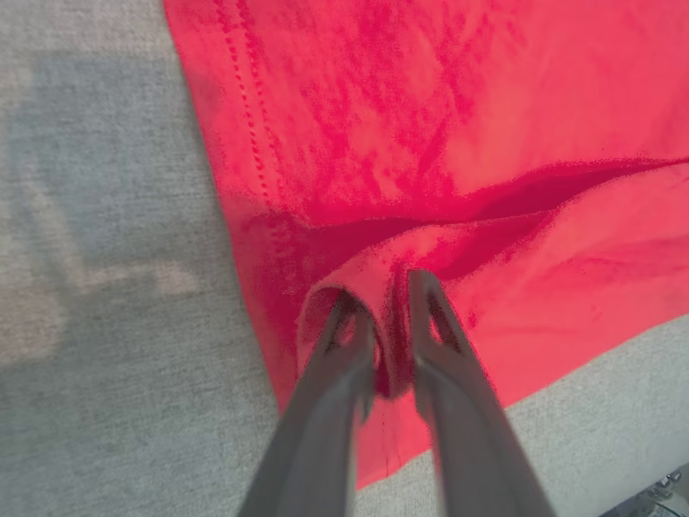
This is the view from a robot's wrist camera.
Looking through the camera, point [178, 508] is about 15 cm away.
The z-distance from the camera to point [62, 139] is 12 cm.
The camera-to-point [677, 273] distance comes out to 20 cm.
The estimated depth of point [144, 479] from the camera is 15 cm.
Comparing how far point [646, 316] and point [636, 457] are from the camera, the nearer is point [646, 316].
